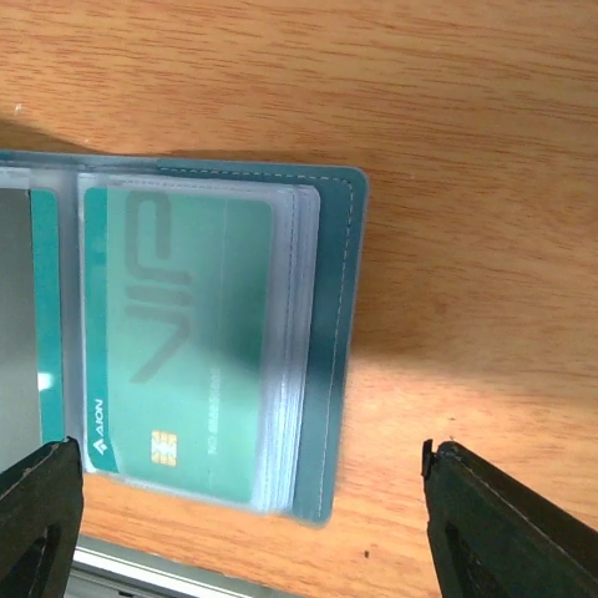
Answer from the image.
### To find the teal credit card at (176,262) in a copy of this photo rotated 180 degrees, should you look on the right or left? Return JSON.
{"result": "right"}

### Placing a thin print of this photo face up on a lightbox and looking down, which side would the teal credit card at (176,262) appear on: right or left? Return JSON.
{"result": "left"}

